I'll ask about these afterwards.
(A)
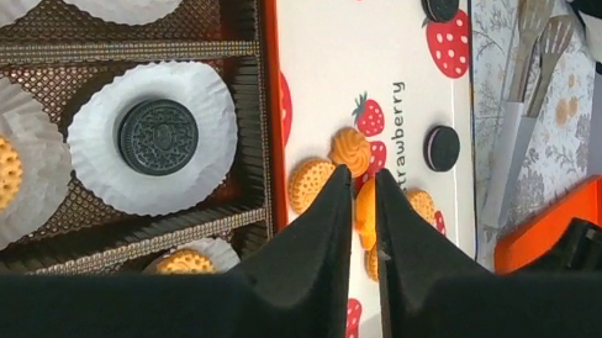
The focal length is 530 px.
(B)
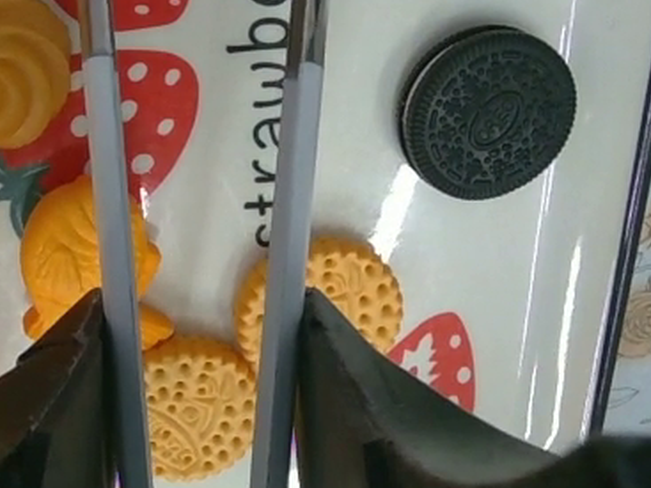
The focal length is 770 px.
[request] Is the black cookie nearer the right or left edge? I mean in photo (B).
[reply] right
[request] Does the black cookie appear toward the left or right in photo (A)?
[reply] left
